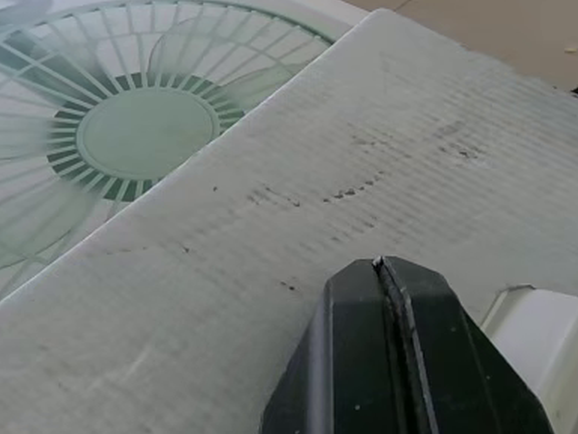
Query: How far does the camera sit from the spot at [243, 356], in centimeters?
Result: 9.4 cm
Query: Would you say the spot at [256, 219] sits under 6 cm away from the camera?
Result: no
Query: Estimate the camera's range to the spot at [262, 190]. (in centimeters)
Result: 12.0 cm
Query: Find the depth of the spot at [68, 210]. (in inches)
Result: 4.6 in
